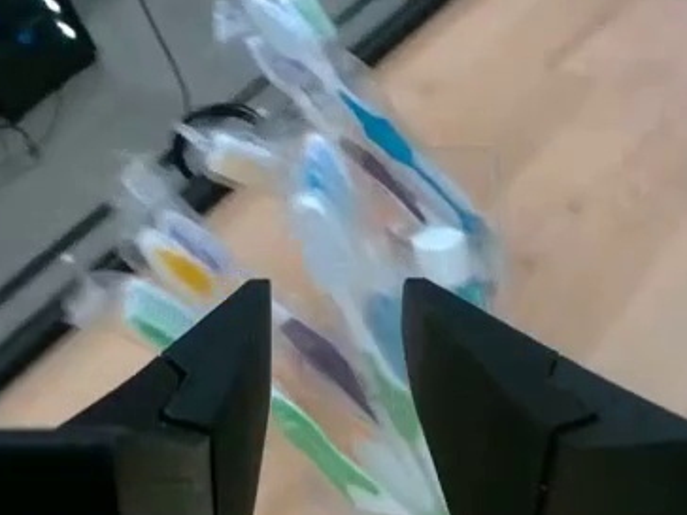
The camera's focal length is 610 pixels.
Question: Distance of the white cap at (446,263) from the gripper fingertips?
Answer: 156 mm

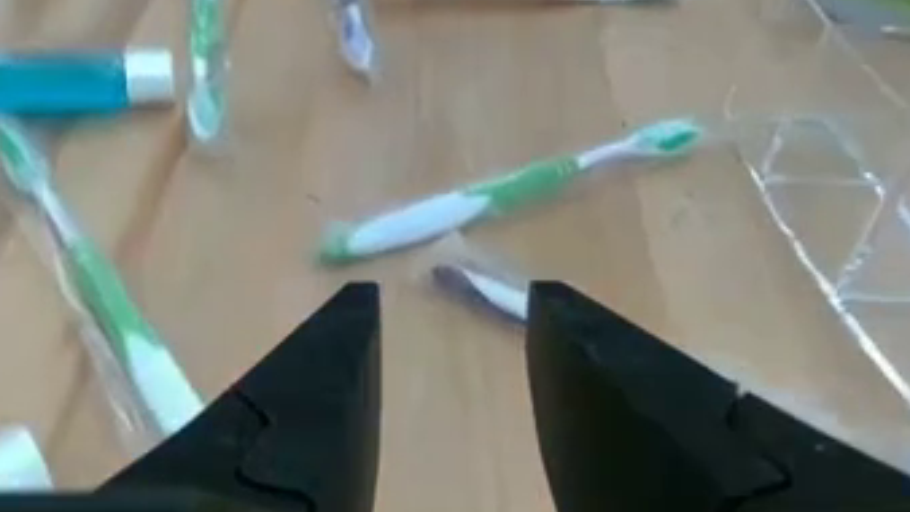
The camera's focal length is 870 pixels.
Question: Distance of the toothbrush at (354,241) from the gripper fingertips?
Answer: 211 mm

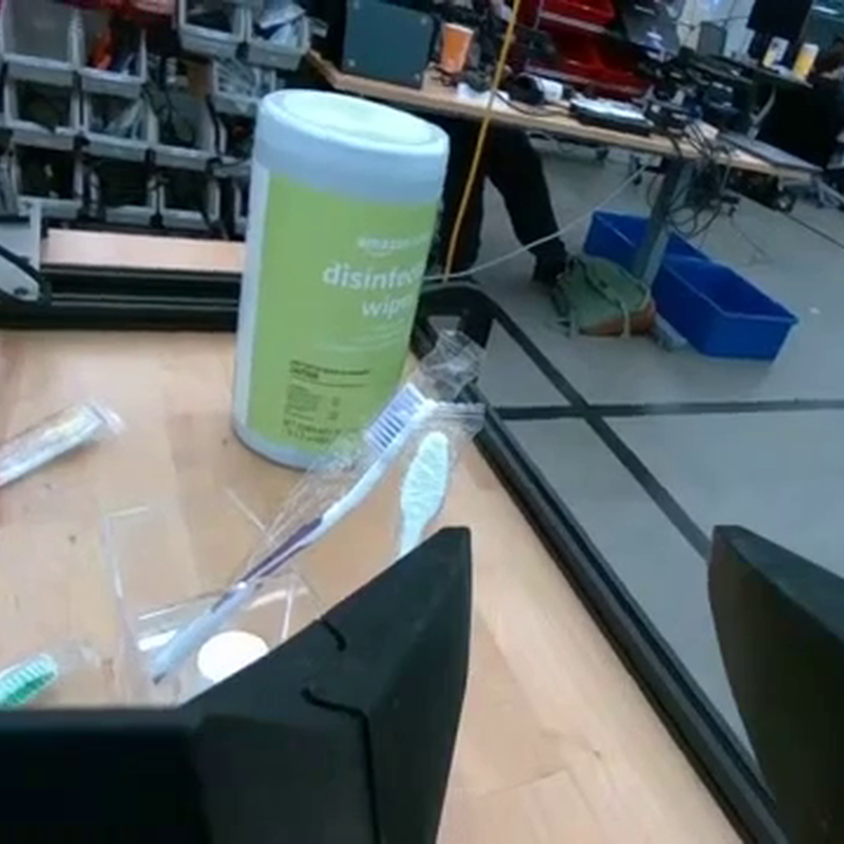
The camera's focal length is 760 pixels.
Question: Distance of the tall green wipes canister at (350,155) from the gripper fingertips?
Answer: 334 mm

